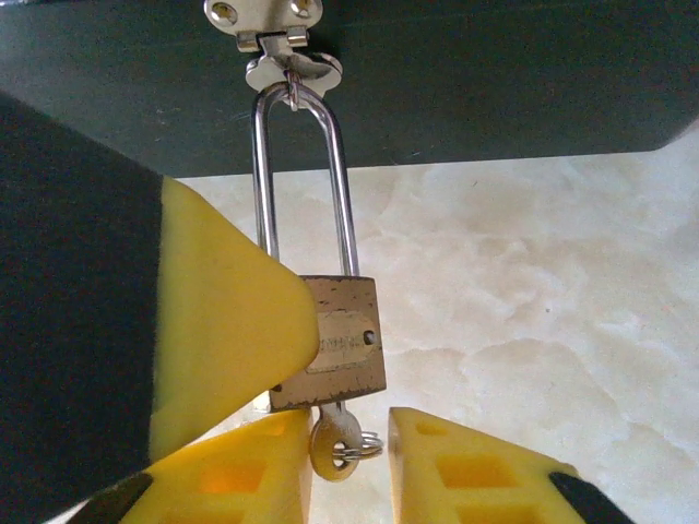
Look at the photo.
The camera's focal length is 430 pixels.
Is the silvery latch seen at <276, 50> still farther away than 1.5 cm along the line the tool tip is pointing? yes
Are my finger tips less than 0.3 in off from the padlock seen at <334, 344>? no
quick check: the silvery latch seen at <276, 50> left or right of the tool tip The silvery latch seen at <276, 50> lies to the gripper's left.
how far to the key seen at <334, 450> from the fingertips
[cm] From the fingertips, the distance to the key seen at <334, 450> comes to 0.6 cm.
